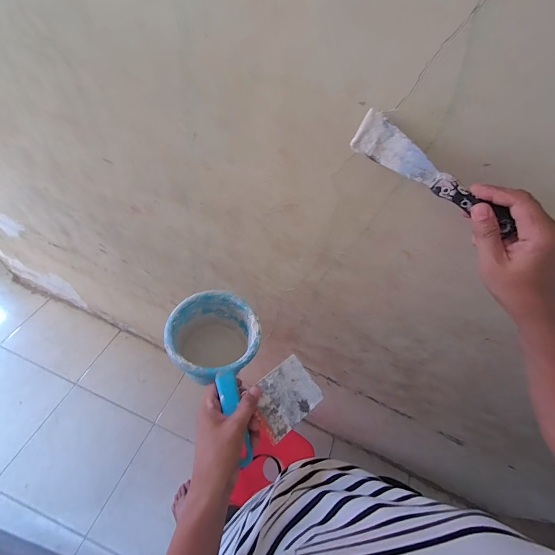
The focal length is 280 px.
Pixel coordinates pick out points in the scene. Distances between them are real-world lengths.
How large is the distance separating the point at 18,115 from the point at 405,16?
688mm

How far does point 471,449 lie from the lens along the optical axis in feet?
3.056

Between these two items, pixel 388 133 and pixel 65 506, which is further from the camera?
pixel 65 506

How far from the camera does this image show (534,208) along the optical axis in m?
0.261

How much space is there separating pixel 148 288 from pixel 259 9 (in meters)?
0.836

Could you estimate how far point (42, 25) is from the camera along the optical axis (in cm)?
40.2

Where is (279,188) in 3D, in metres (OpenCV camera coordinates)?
(0.004, -0.141, 0.444)

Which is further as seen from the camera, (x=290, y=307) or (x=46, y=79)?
(x=290, y=307)

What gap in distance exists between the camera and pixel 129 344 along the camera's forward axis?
4.774ft

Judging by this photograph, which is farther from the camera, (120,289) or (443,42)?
(120,289)

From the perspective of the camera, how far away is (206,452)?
33.4cm

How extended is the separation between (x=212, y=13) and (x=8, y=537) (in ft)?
5.296

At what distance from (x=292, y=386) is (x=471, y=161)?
1.220ft

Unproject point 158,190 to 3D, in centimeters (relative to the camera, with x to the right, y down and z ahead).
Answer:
(-23.7, -17.4, 55.9)

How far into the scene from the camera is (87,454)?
4.060 feet

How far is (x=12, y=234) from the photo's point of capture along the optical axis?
104.1 centimetres

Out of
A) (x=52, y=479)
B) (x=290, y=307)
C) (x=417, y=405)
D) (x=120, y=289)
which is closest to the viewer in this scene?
(x=290, y=307)

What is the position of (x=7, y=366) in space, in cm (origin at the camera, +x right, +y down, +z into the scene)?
(-125.9, 41.4, 130.8)

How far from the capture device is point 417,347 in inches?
24.67

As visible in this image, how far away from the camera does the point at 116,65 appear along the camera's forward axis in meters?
0.404

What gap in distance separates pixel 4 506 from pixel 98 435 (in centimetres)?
36.7

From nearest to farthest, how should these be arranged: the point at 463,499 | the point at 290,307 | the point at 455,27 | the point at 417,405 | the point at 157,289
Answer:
the point at 455,27 < the point at 290,307 < the point at 417,405 < the point at 157,289 < the point at 463,499

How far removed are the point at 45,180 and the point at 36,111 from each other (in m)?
0.219
